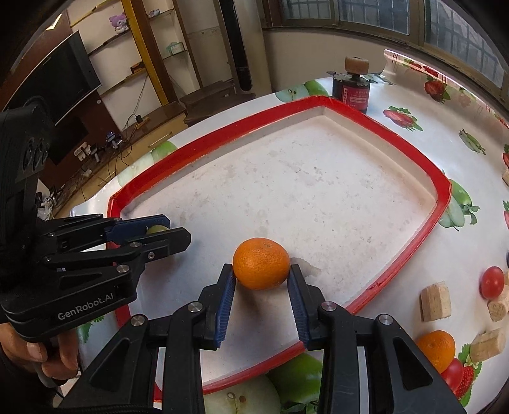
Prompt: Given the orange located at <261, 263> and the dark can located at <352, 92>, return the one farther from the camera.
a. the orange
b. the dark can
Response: b

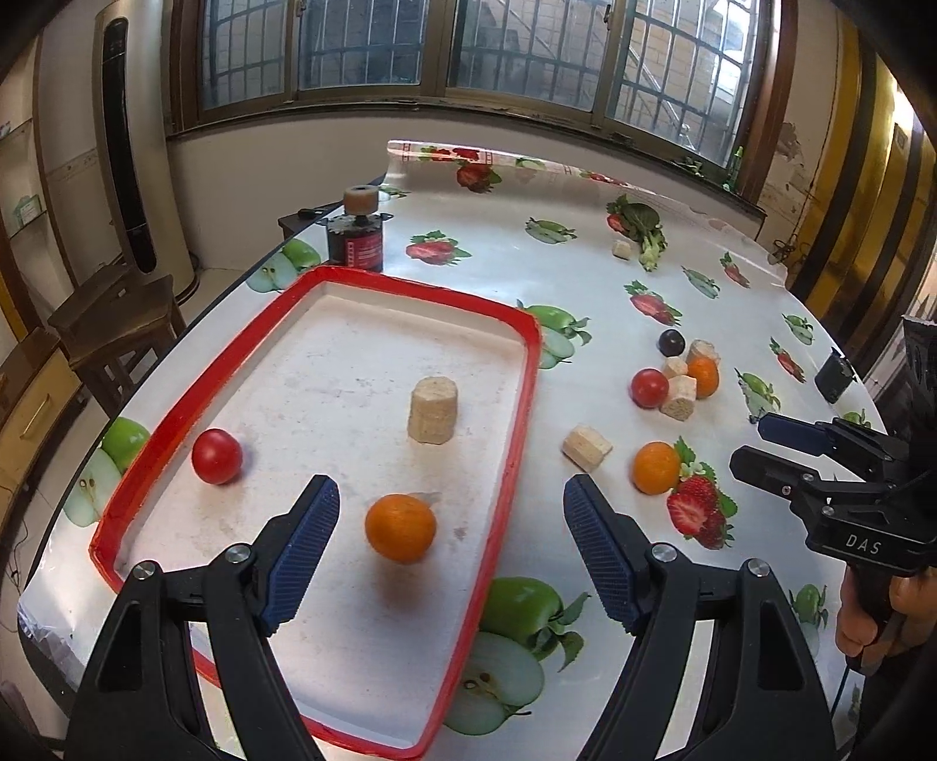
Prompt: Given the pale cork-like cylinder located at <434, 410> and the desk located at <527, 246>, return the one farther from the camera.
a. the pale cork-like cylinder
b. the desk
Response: b

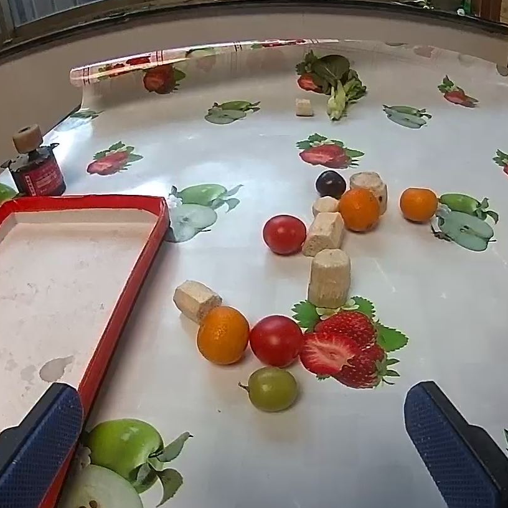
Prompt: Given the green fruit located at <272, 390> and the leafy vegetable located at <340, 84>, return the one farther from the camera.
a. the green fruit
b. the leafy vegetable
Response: b

